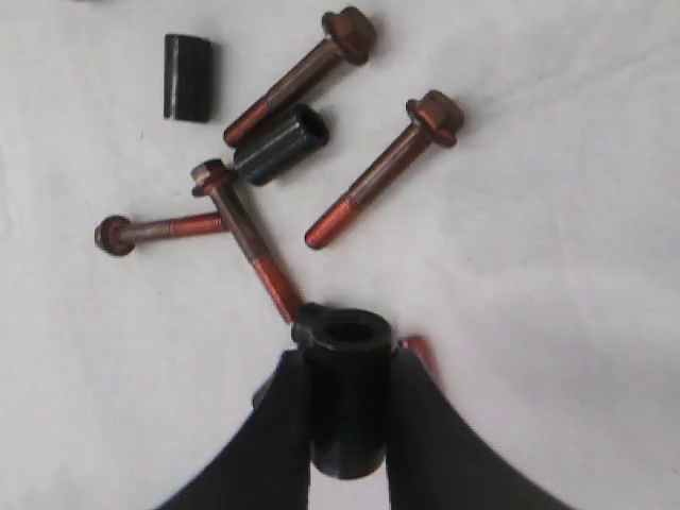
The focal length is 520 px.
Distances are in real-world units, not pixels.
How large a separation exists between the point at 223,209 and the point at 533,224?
11.7 cm

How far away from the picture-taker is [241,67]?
20.9 centimetres

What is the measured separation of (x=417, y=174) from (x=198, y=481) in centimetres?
12.8

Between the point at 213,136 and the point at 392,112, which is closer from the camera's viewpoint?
the point at 392,112

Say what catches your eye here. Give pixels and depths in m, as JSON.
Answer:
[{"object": "black sleeve", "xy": [345, 398], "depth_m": 0.101}]

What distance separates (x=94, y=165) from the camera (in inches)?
10.19

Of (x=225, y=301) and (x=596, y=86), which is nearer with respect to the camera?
(x=596, y=86)

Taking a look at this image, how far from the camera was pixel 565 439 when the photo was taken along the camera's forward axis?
0.165 meters

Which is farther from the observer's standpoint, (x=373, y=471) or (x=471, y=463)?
(x=373, y=471)

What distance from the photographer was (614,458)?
159 mm

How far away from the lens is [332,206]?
0.189m

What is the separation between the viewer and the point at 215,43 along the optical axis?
0.702ft

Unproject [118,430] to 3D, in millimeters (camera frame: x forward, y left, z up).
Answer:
(271, 117, -102)

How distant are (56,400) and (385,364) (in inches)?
10.38

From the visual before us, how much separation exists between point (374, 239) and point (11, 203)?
8.88 inches

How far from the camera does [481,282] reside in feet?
0.566

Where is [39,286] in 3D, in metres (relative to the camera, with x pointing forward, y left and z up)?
(0.291, 0.169, -0.030)

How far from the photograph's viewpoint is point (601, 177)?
0.499 feet
